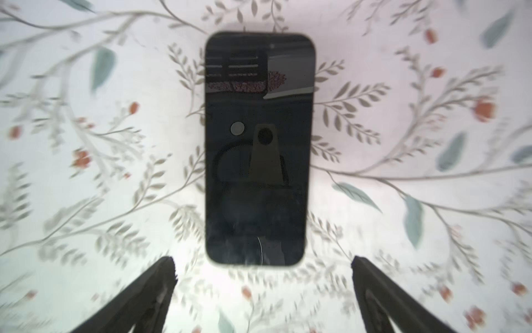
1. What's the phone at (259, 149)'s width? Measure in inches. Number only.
2.8
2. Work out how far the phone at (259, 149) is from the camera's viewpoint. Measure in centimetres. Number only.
12.7
